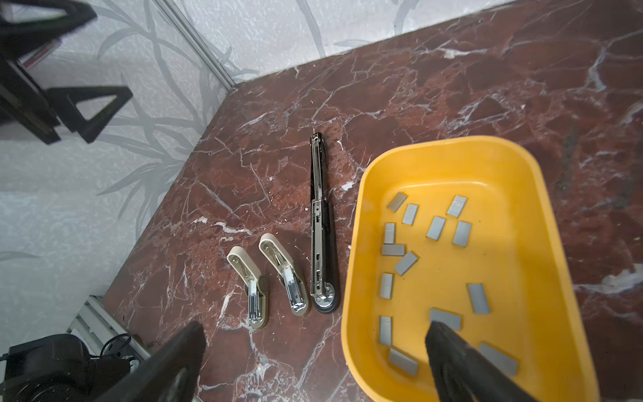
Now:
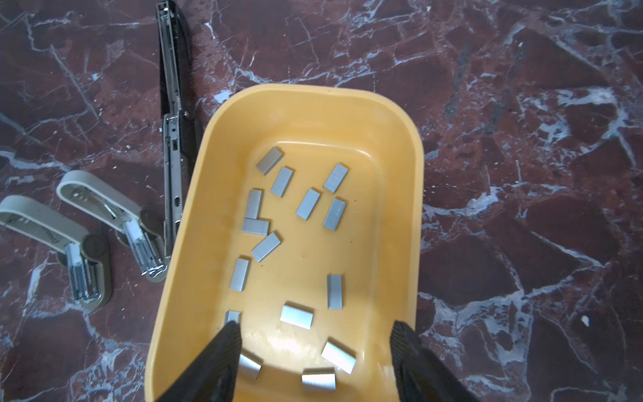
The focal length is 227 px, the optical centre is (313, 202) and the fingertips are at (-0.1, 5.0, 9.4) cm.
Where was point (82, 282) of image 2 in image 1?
[254, 307]
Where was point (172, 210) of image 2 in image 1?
[314, 261]
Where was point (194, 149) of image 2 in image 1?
[328, 220]
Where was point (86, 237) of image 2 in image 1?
[260, 277]
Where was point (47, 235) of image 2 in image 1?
[243, 272]
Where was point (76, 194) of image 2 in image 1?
[267, 247]
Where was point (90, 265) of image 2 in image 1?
[259, 296]
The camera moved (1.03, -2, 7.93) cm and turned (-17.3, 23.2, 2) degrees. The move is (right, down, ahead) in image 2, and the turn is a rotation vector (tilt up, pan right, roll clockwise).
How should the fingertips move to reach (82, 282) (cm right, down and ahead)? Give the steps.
Match in image 1: (254, 307)
Lens distortion: small
With the camera's turn undone = (254, 307) rotated by (17.3, -23.2, -2) degrees = (153, 248)
Disparity in x = 153 − 82 = 71 px
Pixels from centre = 153 − 313 = -160 px
Depth = (focal length × move right − pixels from centre × move ahead) ÷ disparity = (227 × 1.03 − (-160) × 7.93) ÷ 71 = (233.81 − (-1268.8)) ÷ 71 = 1502.61 ÷ 71 = 21.2 cm
Right of the camera ≈ -21.6 cm
Down from the camera ≈ 7.0 cm
Offset = (right, down, depth) − fingertips = (-21.6, 7.0, 21.2) − (-0.1, 5.0, 9.4) = (-21.5, 2.0, 11.8) cm
Between the fingers? no
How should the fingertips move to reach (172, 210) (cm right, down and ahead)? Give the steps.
Match in image 1: (314, 261)
Lens distortion: small
With the camera's turn undone = (314, 261) rotated by (17.3, -23.2, -2) degrees = (219, 194)
Disparity in x = 219 − 172 = 47 px
Pixels from centre = 219 − 313 = -94 px
Depth = (focal length × move right − pixels from centre × move ahead) ÷ disparity = (227 × 1.03 − (-94) × 7.93) ÷ 47 = (233.81 − (-745.42)) ÷ 47 = 979.23 ÷ 47 = 20.8 cm
Right of the camera = (x − centre x) × depth ÷ focal length = (172 − 313) × 20.8 ÷ 227 = -12.9 cm
Down from the camera = (y − centre y) × depth ÷ focal length = (210 − 202) × 20.8 ÷ 227 = 0.7 cm
Offset = (right, down, depth) − fingertips = (-12.9, 0.7, 20.8) − (-0.1, 5.0, 9.4) = (-12.8, -4.3, 11.4) cm
Between the fingers? no
